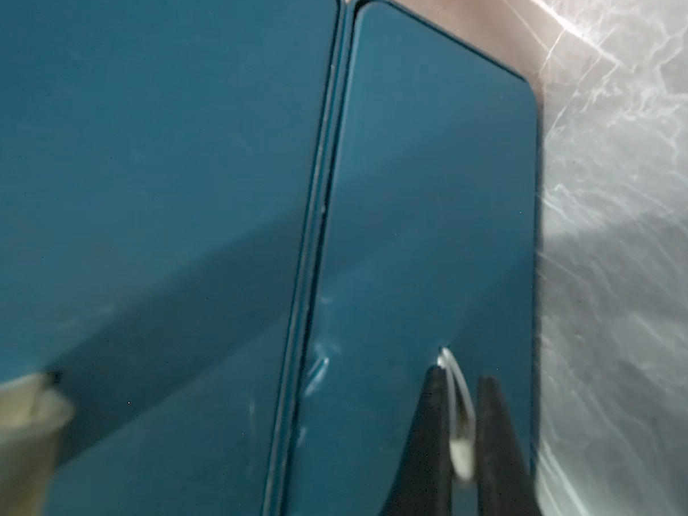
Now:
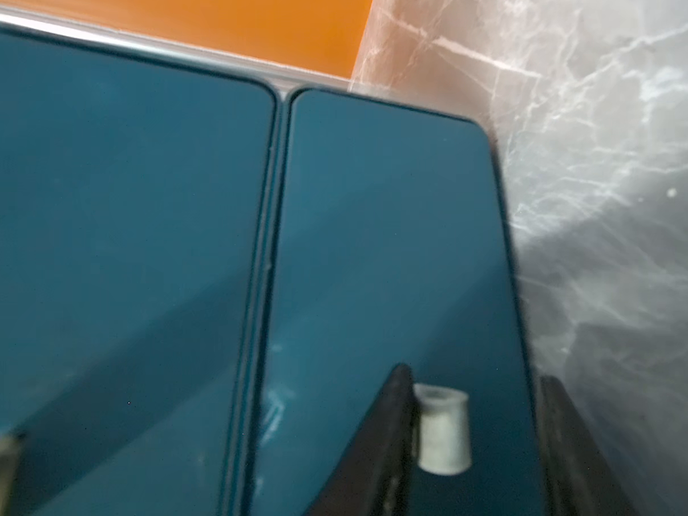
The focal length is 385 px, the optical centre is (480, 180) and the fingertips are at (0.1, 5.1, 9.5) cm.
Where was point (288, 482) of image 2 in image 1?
[329, 434]
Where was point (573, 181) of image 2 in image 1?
[634, 191]
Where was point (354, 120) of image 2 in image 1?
[417, 50]
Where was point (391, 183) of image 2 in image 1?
[448, 139]
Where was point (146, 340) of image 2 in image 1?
[193, 280]
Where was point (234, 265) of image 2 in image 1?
[288, 204]
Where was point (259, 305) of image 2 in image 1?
[312, 252]
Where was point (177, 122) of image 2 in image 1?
[227, 5]
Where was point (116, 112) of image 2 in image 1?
out of view
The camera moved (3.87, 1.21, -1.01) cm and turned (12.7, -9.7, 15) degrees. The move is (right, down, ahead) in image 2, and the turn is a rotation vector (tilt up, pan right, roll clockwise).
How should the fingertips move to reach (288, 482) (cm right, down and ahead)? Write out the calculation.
In image 1: (329, 434)
Lens distortion: small
Without the rotation = (329, 434) rotated by (-12.7, 9.7, -15) degrees = (470, 594)
Shift in x = 470 − 288 = 182 px
Pixels from centre = 470 − 480 = -10 px
Depth = (focal length × move right − pixels from centre × move ahead) ÷ shift = (385 × 3.87 − (-10) × (-1.01)) ÷ 182 = (1489.95 − 10.1) ÷ 182 = 1479.85 ÷ 182 = 8.1 cm
Right of the camera ≈ -4.1 cm
Down from the camera ≈ 6.0 cm
From the fingertips = (right, down, depth) − fingertips = (-4.1, 6.0, 8.1) − (0.1, 5.1, 9.5) = (-4.2, 0.9, -1.4) cm
Between the fingers? maybe
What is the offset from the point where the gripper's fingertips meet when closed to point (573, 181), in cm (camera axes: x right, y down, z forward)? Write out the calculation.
In image 1: (634, 191)
Lens distortion: small
Without the rotation = (634, 191) rotated by (-12.7, 9.7, -15) degrees = (729, 228)
Shift in x = 729 − 573 = 156 px
Pixels from centre = 729 − 480 = 249 px
Depth = (focal length × move right − pixels from centre × move ahead) ÷ shift = (385 × 3.87 − 249 × (-1.01)) ÷ 156 = (1489.95 − (-251.49)) ÷ 156 = 1741.44 ÷ 156 = 11.2 cm
Right of the camera = (x − centre x) × depth ÷ focal length = (573 − 480) × 11.2 ÷ 385 = 2.7 cm
Down from the camera = (y − centre y) × depth ÷ focal length = (181 − 180) × 11.2 ÷ 385 = 0.0 cm
From the fingertips = (right, down, depth) − fingertips = (2.7, 0.0, 11.2) − (0.1, 5.1, 9.5) = (2.6, -5.1, 1.7) cm
Between the fingers? no
